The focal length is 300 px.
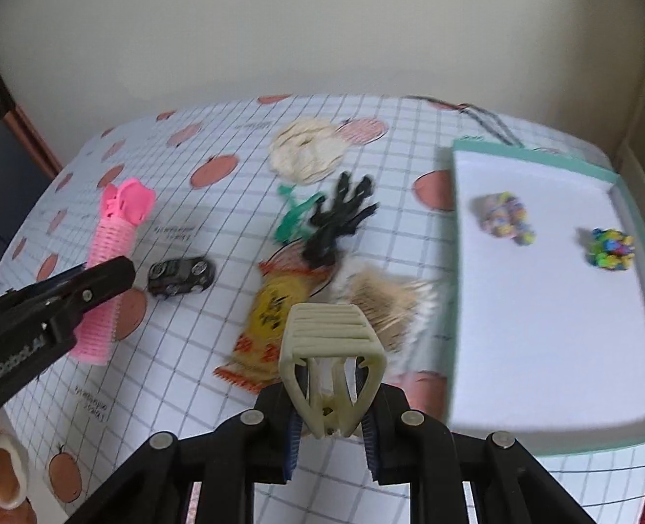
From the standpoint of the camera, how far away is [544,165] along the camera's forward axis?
26.0 cm

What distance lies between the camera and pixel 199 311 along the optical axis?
25.3 centimetres

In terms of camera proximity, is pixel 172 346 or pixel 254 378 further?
pixel 172 346

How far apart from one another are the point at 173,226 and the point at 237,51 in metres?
0.398

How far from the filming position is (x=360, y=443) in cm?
17.2

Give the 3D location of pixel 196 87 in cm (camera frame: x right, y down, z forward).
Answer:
(-28.8, -40.4, 56.2)

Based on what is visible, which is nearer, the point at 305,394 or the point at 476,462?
the point at 476,462

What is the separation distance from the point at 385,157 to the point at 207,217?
212mm

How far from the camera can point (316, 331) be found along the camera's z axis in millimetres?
96

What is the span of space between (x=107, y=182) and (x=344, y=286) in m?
0.523

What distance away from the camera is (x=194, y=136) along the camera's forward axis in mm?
454

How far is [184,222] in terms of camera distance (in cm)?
32.5

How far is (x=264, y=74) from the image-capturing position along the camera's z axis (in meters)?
0.502

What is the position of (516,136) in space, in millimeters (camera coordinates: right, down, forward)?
(260, -175, 320)

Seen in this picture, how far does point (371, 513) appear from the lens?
141 mm

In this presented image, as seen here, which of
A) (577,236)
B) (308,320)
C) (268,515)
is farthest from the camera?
(577,236)

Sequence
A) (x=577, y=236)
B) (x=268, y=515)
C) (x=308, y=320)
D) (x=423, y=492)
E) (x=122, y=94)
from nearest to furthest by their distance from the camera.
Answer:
1. (x=423, y=492)
2. (x=308, y=320)
3. (x=268, y=515)
4. (x=577, y=236)
5. (x=122, y=94)

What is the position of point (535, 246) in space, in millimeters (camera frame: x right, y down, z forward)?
(192, -17, 222)

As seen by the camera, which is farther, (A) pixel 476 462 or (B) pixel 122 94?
(B) pixel 122 94

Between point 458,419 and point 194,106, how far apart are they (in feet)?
2.261

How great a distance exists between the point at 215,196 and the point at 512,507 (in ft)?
1.218

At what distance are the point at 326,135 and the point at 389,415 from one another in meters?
0.303

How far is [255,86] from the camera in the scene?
53.1 cm
